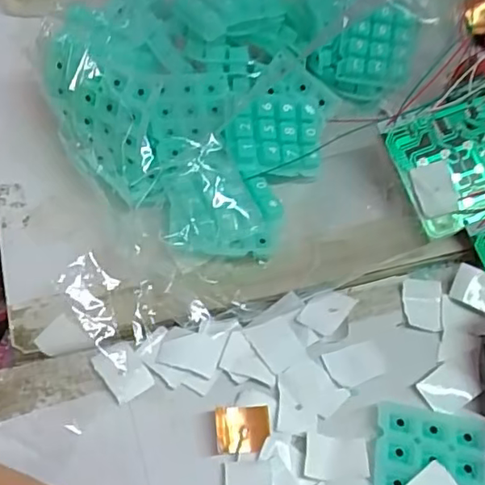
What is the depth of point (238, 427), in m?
0.273
